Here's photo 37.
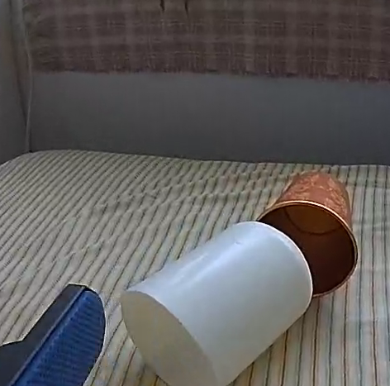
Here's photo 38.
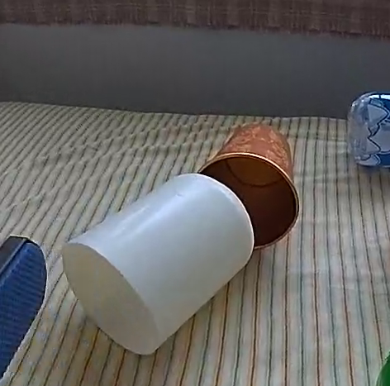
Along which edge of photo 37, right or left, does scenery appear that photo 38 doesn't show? left
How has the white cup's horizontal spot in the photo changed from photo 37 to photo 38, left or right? left
